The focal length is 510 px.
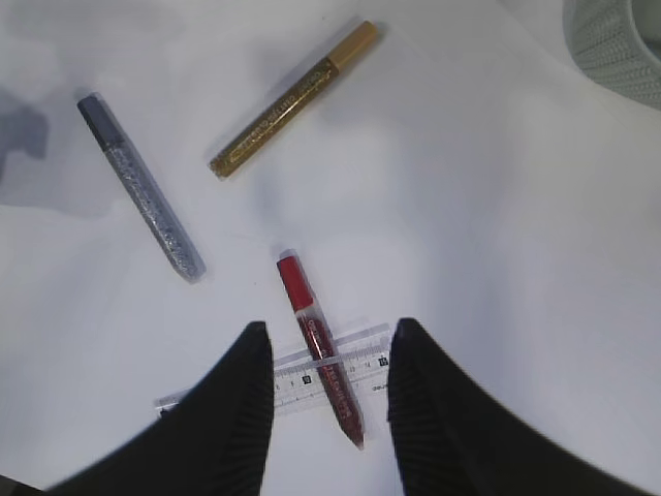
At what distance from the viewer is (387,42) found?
1.022 ft

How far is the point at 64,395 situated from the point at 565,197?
1.148ft

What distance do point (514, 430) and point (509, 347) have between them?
0.883 ft

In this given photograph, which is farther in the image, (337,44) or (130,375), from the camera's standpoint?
(130,375)

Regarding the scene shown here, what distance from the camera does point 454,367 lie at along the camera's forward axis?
9.4cm

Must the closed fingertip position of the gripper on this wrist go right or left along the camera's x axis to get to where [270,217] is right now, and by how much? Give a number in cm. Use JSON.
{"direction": "left", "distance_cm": 3.9}

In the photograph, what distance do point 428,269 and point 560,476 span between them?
26.3cm

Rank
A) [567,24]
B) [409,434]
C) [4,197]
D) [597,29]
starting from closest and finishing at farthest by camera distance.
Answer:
[409,434] → [597,29] → [567,24] → [4,197]

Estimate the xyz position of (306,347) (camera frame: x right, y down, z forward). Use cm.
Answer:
(-1.7, 7.8, 33.1)

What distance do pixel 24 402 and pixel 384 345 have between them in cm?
24.6

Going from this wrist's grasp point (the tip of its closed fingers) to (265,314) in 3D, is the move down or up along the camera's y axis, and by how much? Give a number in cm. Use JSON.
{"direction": "down", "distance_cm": 3.1}

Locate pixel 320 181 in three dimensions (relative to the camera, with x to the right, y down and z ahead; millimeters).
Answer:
(-8, -30, 322)

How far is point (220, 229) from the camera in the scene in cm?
32.7

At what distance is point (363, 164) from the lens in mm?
319

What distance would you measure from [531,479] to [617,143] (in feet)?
0.99

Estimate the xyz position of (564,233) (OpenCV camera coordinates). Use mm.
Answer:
(144, 3, 317)

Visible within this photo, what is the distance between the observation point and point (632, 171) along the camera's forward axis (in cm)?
31.2

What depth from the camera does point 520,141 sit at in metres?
0.31

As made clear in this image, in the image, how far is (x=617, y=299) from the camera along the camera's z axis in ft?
1.05

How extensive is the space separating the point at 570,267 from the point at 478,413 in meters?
0.27

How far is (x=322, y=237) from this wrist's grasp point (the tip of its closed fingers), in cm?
20.5

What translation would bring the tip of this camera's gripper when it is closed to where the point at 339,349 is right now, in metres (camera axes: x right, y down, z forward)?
(0.005, 0.053, 0.208)

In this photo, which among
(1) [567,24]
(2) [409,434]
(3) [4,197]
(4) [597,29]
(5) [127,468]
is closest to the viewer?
(5) [127,468]

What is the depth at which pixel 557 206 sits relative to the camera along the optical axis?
0.32 meters

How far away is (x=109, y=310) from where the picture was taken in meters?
0.34

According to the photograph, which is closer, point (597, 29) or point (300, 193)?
point (597, 29)

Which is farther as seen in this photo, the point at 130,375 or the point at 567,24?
the point at 130,375
